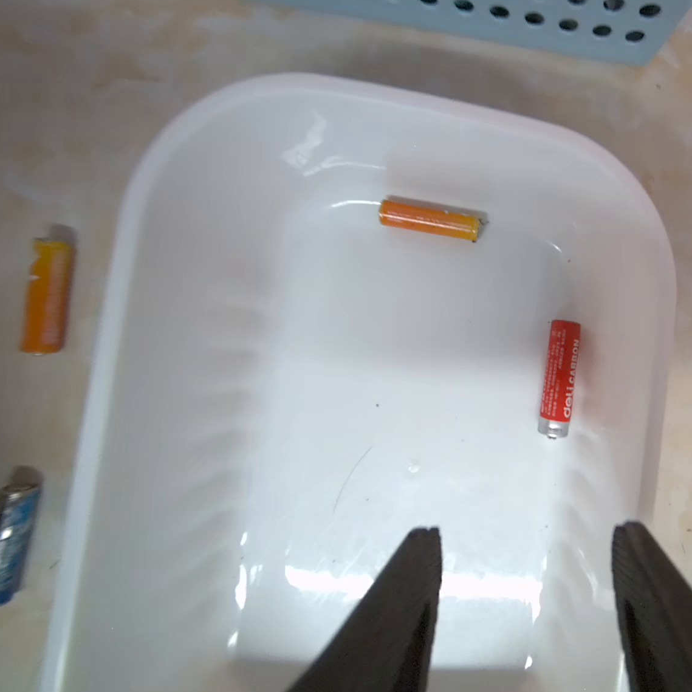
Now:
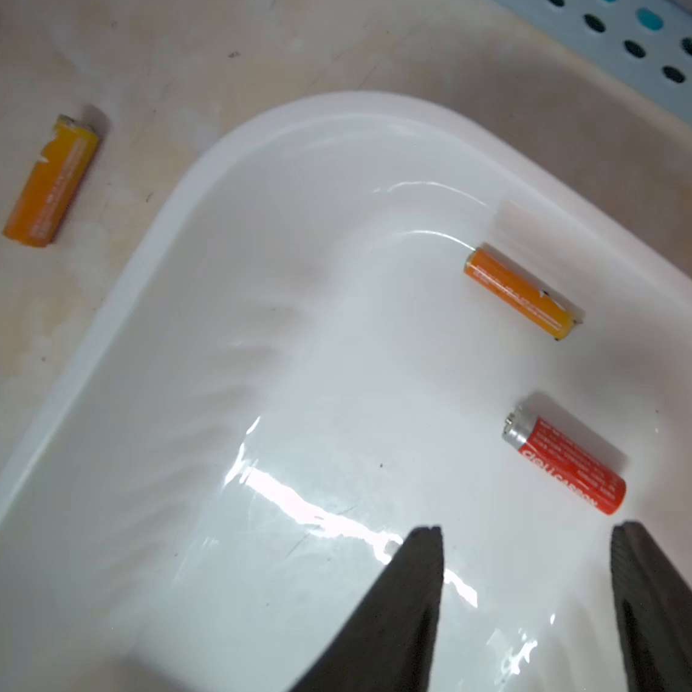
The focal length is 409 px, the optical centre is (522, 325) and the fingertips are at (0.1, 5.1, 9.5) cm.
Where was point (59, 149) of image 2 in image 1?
[44, 264]
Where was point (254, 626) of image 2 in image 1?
[329, 583]
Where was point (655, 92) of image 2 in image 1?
[493, 32]
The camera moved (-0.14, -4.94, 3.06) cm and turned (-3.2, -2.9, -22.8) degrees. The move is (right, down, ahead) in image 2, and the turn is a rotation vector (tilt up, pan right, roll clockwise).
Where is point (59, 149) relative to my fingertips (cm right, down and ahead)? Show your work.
In image 1: (44, 264)
Lens distortion: small
With the camera's turn undone = (44, 264) rotated by (3.2, 2.9, 22.8) degrees = (142, 73)
Shift in x = 142 − 59 = 83 px
Pixels from centre = 142 − 522 = -380 px
Depth = (focal length × move right − pixels from centre × move ahead) ÷ shift = (409 × (-0.14) − (-380) × 3.06) ÷ 83 = (-57.26 − (-1162.8)) ÷ 83 = 1105.54 ÷ 83 = 13.3 cm
Right of the camera ≈ -15.1 cm
Down from the camera ≈ -5.3 cm
Offset = (right, down, depth) − fingertips = (-15.1, -5.3, 13.3) − (0.1, 5.1, 9.5) = (-15.2, -10.4, 3.8) cm
Would closing now pinch that exact spot? no
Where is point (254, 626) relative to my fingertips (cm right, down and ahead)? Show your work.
In image 1: (329, 583)
Lens distortion: small
With the camera's turn undone = (329, 583) rotated by (3.2, 2.9, 22.8) degrees = (283, 462)
Shift in y = 462 − 626 = -164 px
Pixels from centre = 462 − 325 = 137 px
Depth = (focal length × move down − pixels from centre × move ahead) ÷ shift = (409 × (-4.94) − 137 × 3.06) ÷ (-164) = (-2020.46 − 419.22) ÷ (-164) = -2439.68 ÷ (-164) = 14.9 cm
Right of the camera ≈ -9.8 cm
Down from the camera ≈ 10.3 cm
Offset = (right, down, depth) − fingertips = (-9.8, 10.3, 14.9) − (0.1, 5.1, 9.5) = (-9.9, 5.2, 5.4) cm
Would closing now pinch that exact spot? no
